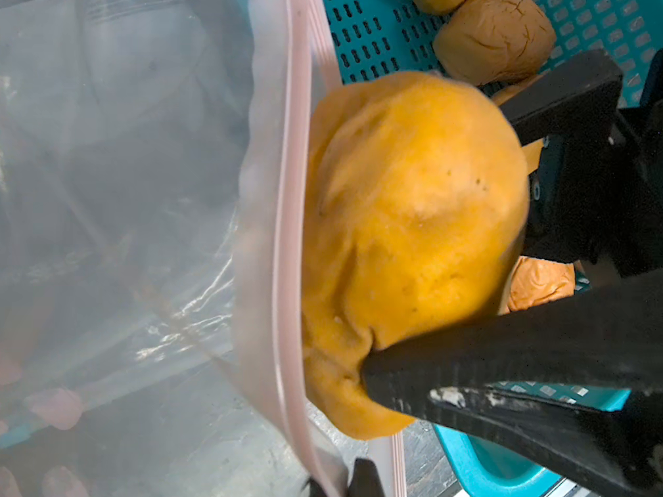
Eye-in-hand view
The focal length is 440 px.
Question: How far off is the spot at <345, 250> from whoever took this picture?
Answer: Approx. 93 mm.

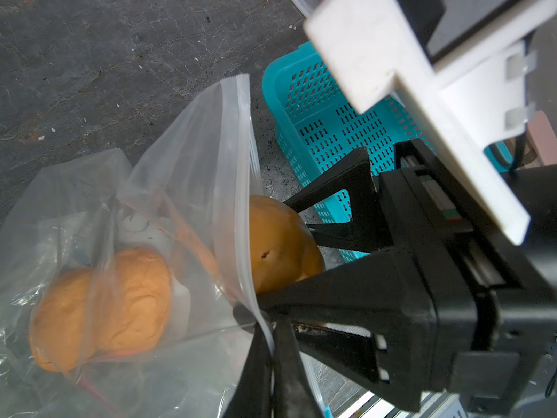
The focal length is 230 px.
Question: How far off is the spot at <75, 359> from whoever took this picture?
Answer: Approx. 215 mm.

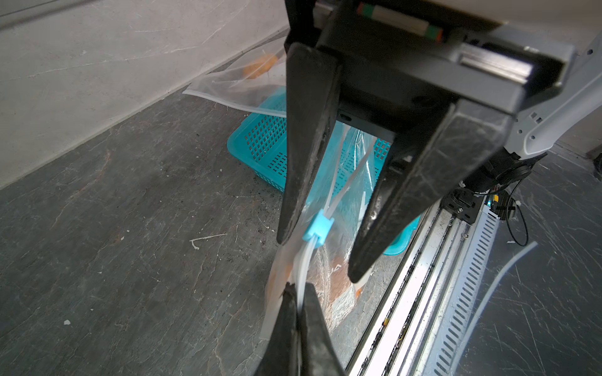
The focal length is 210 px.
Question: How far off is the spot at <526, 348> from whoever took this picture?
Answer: Approx. 352 mm.

